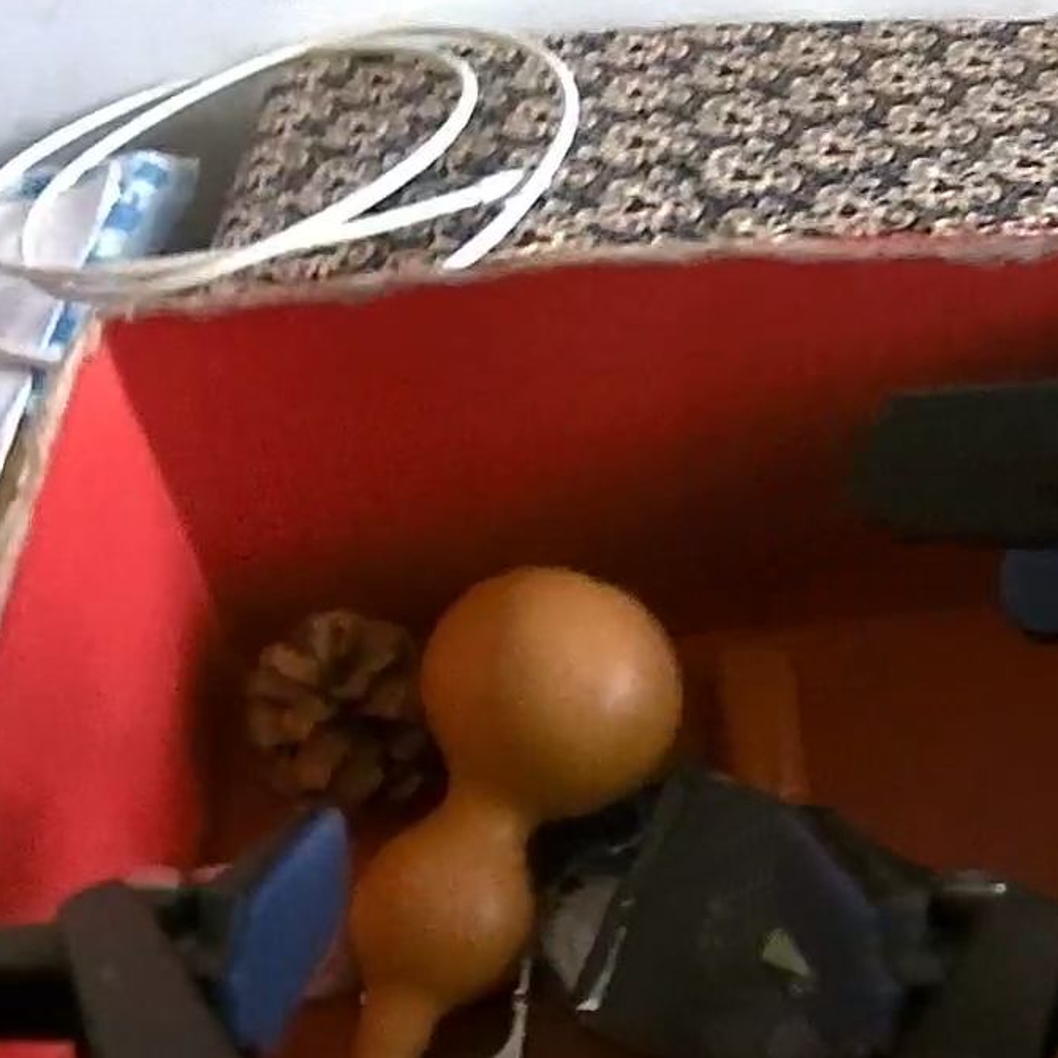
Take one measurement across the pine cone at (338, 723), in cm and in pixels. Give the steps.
Physical size ≈ 4.7 cm
Endpoints: (319, 612), (352, 805)
Size in pixels = √((352 - 319)² + (805 - 612)²) = 196 px
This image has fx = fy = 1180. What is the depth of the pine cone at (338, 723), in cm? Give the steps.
Depth = focal length · physical size / size in pixels = 1180 · 4.7 / 196 = 28.3 cm
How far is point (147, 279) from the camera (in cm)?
43.2
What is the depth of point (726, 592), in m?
0.309
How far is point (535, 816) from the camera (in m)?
0.248
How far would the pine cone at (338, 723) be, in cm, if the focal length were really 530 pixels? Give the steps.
Depth = focal length · physical size / size in pixels = 530 · 4.7 / 196 = 12.7 cm
